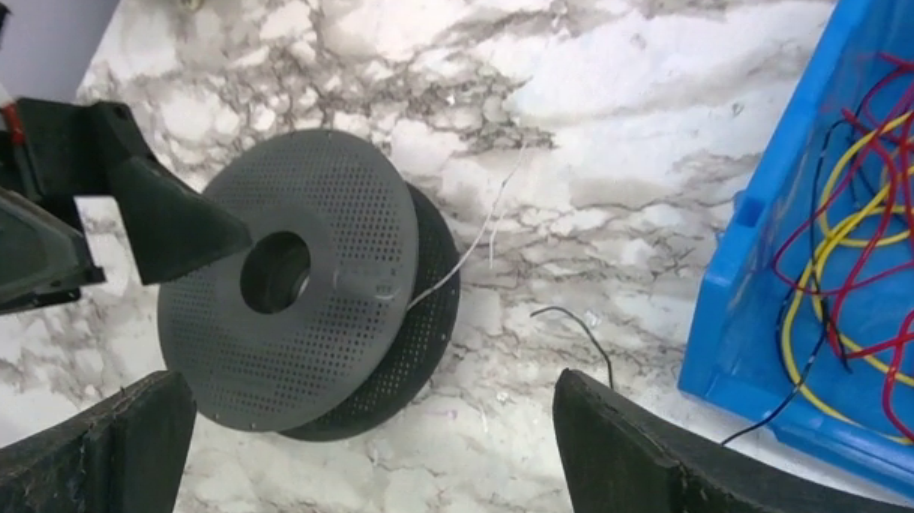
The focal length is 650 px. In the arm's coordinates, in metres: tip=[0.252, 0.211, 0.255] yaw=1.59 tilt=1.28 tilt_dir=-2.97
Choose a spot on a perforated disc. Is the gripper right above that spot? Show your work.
Perforated disc: pixel (279, 321)
Spot straight below the gripper: (593, 479)
Gap right in the picture ~ -0.162 m
Gap up in the picture ~ 0.095 m
Picture right, in the arm's axes = (cos(yaw), sin(yaw)) = (cos(1.59), sin(1.59)) = (-0.019, 1.000)
Picture up, in the arm's axes = (-sin(yaw), cos(yaw)) = (-1.000, -0.019)
Move = gap right * picture right + gap up * picture up = -0.162 * (-0.019, 1.000) + 0.095 * (-1.000, -0.019) = (-0.092, -0.164) m
New position = tip + move = (0.252, 0.211) + (-0.092, -0.164) = (0.160, 0.047) m
Length of the move = sqrt((-0.092)**2 + (-0.164)**2) = 0.188 m
Lined up (within 0.02 m)? 0.188 >= 0.02, so no
